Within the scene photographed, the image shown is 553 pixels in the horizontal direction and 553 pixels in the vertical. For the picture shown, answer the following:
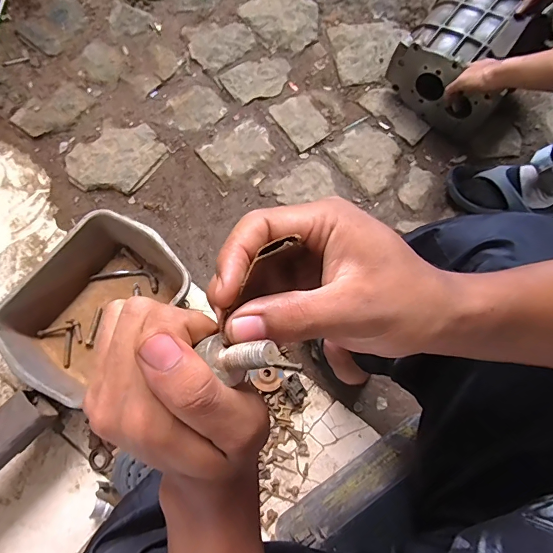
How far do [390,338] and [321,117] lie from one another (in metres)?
0.872

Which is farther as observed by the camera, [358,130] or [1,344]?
[358,130]

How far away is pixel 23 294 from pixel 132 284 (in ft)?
0.670

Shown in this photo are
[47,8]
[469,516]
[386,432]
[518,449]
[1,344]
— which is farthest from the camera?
[47,8]

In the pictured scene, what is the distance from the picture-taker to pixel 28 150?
2.924ft

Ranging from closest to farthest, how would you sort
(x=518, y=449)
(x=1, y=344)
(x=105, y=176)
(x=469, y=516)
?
(x=518, y=449)
(x=469, y=516)
(x=1, y=344)
(x=105, y=176)

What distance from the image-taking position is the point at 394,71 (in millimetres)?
925

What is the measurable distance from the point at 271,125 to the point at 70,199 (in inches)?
19.36

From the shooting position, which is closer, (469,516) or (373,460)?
(469,516)

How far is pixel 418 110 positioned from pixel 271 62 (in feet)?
1.201

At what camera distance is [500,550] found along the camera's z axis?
0.326m

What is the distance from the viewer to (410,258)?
0.203m

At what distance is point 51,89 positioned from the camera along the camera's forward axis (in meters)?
0.923

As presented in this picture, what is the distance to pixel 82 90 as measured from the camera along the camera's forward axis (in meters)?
0.928

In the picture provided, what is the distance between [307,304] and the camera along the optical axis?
6.89 inches

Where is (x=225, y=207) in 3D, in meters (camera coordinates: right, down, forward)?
(-0.118, -0.155, 0.899)

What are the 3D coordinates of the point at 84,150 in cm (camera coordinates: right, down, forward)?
(-43.8, -28.5, 88.1)

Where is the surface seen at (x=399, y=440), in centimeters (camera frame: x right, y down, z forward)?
(21.5, 28.9, 68.7)

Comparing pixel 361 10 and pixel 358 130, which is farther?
pixel 361 10

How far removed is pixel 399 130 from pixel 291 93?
0.891 feet

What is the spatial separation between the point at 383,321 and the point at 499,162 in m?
0.957

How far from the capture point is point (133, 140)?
904mm

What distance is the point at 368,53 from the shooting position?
3.239ft
